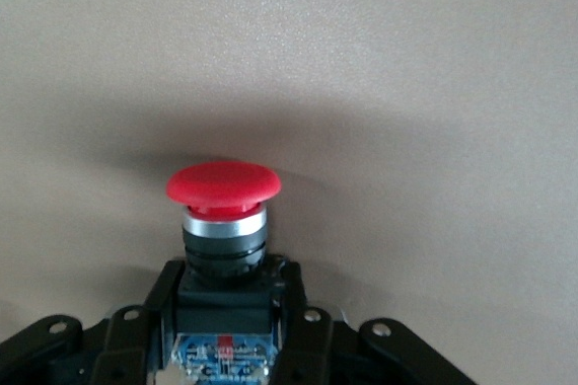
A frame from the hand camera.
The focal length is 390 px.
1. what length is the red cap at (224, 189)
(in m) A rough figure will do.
0.04 m.
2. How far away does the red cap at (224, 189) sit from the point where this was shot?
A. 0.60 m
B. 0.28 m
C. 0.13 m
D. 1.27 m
C. 0.13 m
